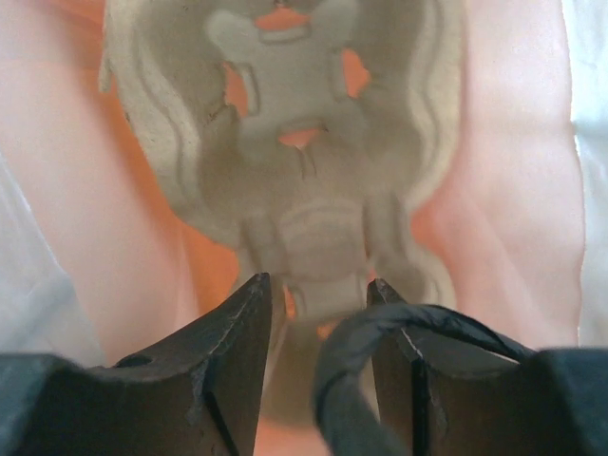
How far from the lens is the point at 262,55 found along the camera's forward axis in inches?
5.22

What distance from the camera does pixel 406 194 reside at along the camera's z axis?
0.140 metres

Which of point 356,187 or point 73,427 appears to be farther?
point 356,187

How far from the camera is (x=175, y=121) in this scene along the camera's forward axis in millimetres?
125

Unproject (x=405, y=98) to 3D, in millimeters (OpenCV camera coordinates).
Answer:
(33, -42, 131)

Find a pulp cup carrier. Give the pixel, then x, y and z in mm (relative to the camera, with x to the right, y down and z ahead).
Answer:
(299,190), at (-1, -13, 144)

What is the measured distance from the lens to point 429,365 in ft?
0.221

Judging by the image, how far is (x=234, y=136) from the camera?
0.139 metres

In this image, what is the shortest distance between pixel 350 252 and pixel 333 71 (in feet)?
0.197

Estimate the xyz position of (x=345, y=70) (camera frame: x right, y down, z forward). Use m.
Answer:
(0.014, -0.052, 0.135)

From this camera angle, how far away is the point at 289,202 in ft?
0.470

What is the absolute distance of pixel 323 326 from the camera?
0.478 feet

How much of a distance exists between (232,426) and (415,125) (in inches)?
3.98

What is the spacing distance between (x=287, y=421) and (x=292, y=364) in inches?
0.94

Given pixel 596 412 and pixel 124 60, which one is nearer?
pixel 596 412

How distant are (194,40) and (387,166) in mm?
72

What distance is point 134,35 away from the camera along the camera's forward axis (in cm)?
11.6
